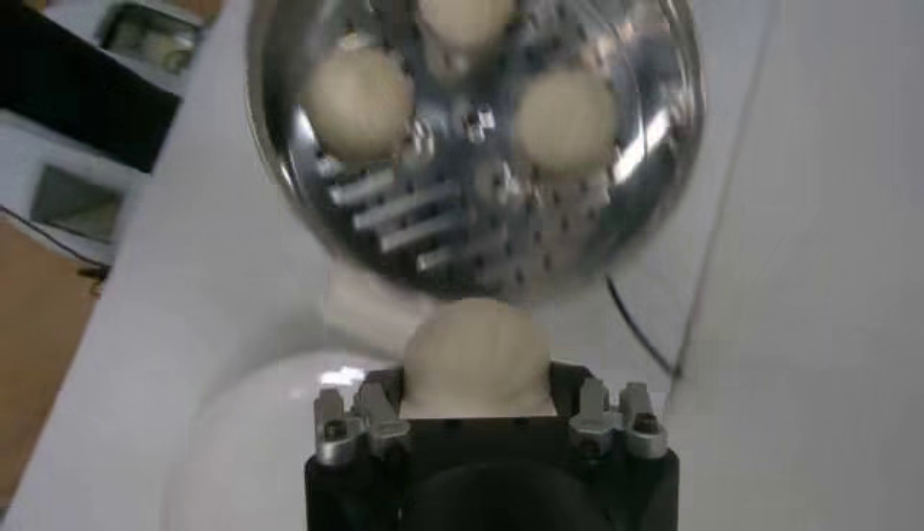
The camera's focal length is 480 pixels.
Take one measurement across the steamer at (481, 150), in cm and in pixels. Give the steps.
Physical size: about 27.3 cm
Edges: (259, 150), (698, 150)
Size in pixels = 698 - 259 = 439 px
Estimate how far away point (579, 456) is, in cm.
14.9
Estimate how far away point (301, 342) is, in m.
0.484
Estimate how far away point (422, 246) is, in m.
0.360
